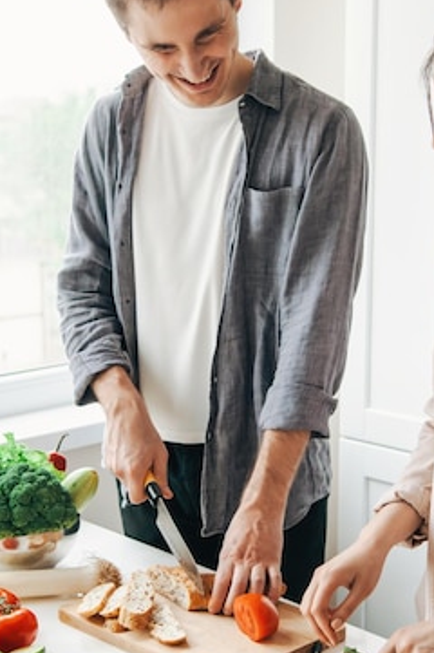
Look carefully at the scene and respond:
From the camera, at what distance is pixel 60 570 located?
1.76 metres

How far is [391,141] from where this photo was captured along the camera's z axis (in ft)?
8.71

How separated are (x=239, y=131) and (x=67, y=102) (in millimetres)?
991

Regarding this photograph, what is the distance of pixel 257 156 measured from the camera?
6.26 feet

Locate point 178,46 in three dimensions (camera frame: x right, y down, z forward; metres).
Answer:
(-0.06, -0.44, 1.75)

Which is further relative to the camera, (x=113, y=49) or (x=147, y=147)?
(x=113, y=49)

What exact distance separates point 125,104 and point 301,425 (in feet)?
2.24

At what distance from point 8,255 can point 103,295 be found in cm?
74

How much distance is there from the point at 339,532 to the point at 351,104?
43.5 inches

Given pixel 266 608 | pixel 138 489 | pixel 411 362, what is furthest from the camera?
pixel 411 362

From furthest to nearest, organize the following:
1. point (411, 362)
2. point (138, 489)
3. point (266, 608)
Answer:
point (411, 362)
point (138, 489)
point (266, 608)

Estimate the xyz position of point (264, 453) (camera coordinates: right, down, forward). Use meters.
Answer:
(0.08, 0.20, 1.75)

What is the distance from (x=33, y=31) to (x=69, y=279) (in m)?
0.91

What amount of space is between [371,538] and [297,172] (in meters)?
0.64

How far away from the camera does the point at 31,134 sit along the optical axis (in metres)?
2.76

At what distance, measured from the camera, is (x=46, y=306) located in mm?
2846

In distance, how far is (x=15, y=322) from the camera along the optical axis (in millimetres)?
2769

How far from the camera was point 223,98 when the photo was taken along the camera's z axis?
1963 mm

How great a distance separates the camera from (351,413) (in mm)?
2817

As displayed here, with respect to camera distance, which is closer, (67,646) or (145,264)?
(67,646)

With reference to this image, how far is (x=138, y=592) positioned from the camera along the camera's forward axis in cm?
163

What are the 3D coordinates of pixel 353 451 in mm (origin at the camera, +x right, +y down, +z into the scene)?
(346, 316, 2818)

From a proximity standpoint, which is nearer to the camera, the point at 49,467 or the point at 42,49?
the point at 49,467
